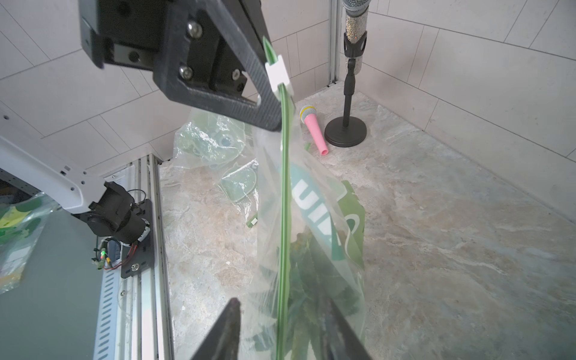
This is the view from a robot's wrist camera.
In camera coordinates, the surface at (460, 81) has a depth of 16.6 inches.
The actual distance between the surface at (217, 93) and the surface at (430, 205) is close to 18.3 inches.
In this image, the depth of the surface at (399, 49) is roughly 20.3 inches.
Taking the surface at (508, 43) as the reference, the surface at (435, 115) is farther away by 6.0 inches.
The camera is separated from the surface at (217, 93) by 5.0 inches.
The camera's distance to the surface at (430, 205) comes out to 16.4 inches.
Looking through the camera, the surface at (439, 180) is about 17.6 inches away.
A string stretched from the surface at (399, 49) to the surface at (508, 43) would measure 8.6 inches.
